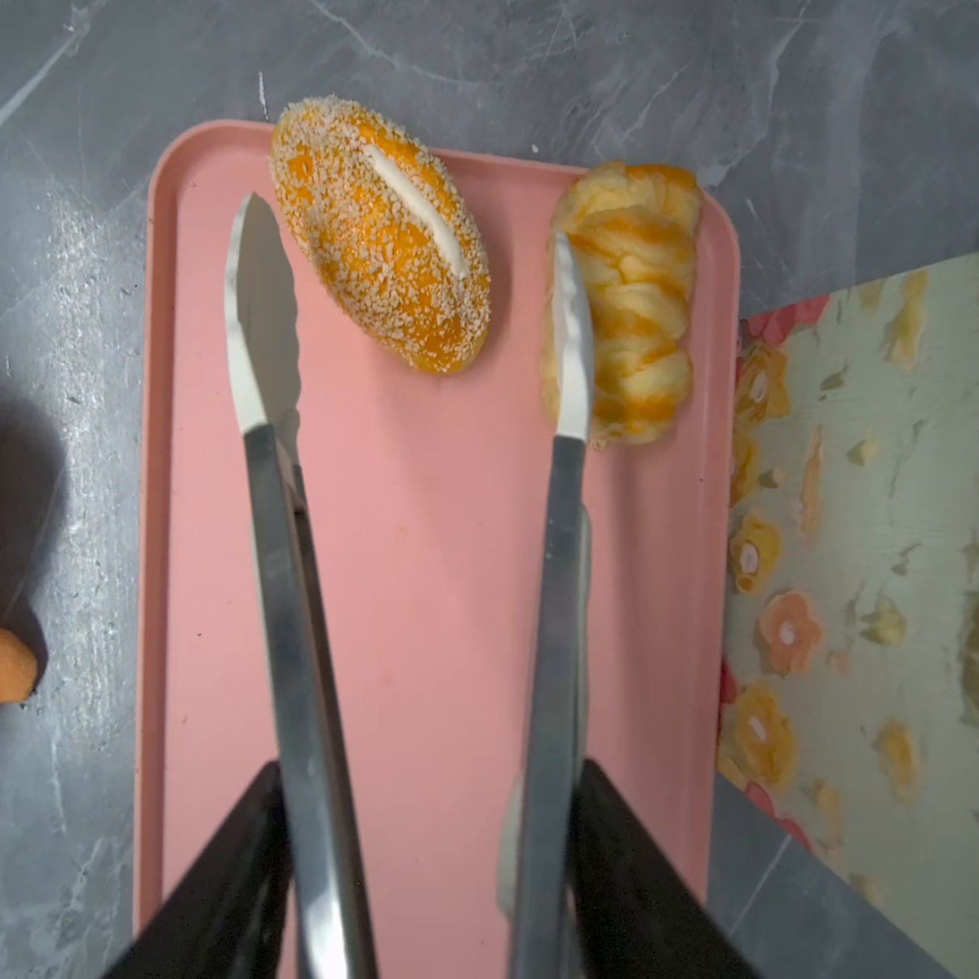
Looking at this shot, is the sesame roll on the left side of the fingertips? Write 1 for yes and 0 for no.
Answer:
1
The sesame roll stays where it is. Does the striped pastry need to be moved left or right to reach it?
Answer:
left
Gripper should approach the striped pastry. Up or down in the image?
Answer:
up
